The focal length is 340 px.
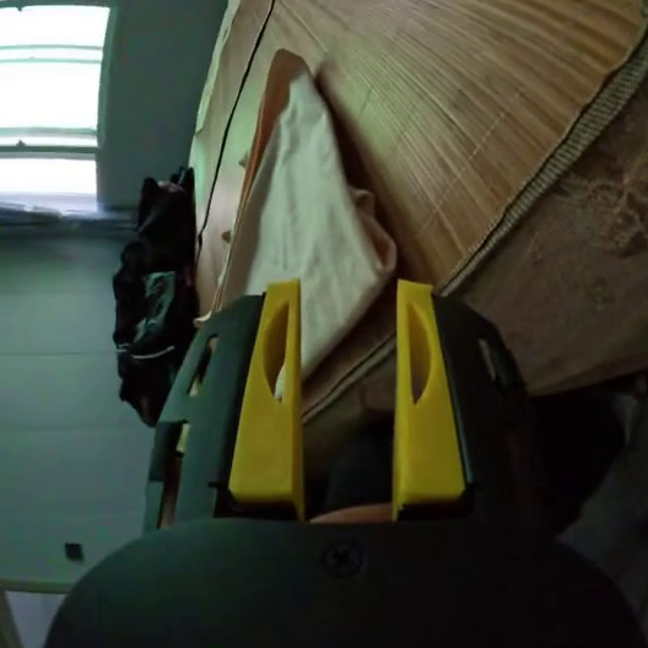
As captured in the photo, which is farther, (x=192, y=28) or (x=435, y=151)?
(x=192, y=28)

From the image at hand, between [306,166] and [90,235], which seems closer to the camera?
[306,166]

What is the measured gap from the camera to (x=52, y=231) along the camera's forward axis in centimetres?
223.4

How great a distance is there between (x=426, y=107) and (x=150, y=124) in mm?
2400

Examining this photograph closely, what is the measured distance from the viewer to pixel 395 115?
196mm

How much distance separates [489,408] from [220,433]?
0.061m

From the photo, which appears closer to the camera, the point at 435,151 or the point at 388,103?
the point at 435,151

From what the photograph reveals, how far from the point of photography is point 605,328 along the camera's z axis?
0.431 feet

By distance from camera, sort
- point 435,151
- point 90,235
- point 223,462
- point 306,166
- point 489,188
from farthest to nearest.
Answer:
1. point 90,235
2. point 306,166
3. point 435,151
4. point 489,188
5. point 223,462

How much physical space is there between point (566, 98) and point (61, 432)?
2.547m

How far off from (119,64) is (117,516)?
2.657 metres

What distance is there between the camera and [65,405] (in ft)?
6.032

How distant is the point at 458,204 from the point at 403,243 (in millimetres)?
49

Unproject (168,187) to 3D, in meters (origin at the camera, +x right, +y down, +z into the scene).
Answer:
(-0.658, -0.557, 1.279)

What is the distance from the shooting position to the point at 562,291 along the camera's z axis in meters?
0.127

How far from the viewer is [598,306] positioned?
125 mm

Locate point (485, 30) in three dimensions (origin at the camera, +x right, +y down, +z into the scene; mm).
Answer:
(79, -148, 120)

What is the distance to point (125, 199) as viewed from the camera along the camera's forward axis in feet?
7.754

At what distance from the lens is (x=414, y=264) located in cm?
19.0

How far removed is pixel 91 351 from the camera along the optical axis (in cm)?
206.6

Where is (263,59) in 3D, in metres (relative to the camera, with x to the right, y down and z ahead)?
(-0.122, -0.481, 0.509)

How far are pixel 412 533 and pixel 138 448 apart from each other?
92.36 inches

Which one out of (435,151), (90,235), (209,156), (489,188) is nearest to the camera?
(489,188)
